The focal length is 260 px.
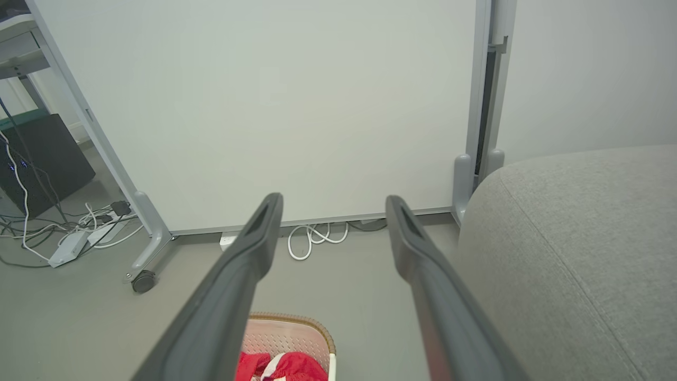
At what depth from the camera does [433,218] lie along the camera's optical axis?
833 mm

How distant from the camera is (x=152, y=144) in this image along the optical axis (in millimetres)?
700

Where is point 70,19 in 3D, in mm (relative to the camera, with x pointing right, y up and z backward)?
(-606, 388, -548)

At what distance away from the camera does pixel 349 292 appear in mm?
643

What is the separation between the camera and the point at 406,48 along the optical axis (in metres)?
0.538

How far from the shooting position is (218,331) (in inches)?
2.29

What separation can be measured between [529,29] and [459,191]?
393 millimetres

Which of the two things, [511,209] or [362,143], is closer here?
[511,209]

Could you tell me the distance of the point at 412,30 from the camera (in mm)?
521

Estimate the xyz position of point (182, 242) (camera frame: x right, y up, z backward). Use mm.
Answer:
(-560, -195, -940)

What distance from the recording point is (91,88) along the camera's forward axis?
628mm

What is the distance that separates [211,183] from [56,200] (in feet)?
4.663

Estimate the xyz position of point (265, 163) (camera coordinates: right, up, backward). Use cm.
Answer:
(-19.1, 7.1, -70.5)

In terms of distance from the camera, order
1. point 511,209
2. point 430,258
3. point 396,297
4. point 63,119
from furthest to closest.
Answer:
point 63,119 > point 396,297 > point 511,209 > point 430,258

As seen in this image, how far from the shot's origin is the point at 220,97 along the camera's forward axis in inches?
24.41

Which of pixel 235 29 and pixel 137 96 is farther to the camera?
pixel 137 96

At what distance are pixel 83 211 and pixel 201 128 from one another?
46.09 inches

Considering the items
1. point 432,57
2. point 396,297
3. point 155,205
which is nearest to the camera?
point 432,57

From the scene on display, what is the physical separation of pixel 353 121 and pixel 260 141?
0.245 m

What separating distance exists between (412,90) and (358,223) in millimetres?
448

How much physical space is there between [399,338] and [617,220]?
42.6cm

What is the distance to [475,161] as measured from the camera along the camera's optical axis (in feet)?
2.179

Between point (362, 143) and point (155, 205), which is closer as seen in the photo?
point (362, 143)
